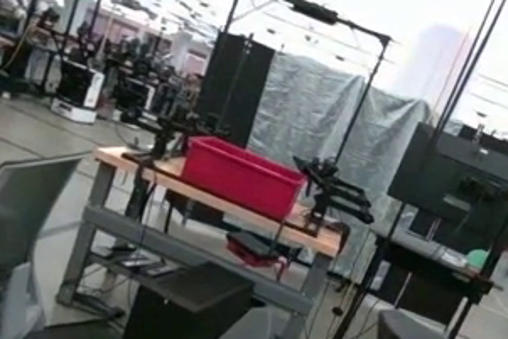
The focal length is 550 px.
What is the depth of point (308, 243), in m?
2.538
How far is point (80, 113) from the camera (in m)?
5.673
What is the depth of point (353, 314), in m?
2.739
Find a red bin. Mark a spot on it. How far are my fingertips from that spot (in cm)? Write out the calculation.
Where the fingertips would meet: at (321, 329), depth ≈ 10.9 cm
Red bin: at (240, 176), depth ≈ 256.8 cm
Forward = object depth - fingertip depth = 256.8 - 10.9 = 245.9 cm
Right of the fingertips ≈ -14.3 cm
Down from the fingertips ≈ -30.5 cm
Distance = √(forward² + right² + down²) = √(245.9² + (-14.3)² + (-30.5)²) = 248.2 cm
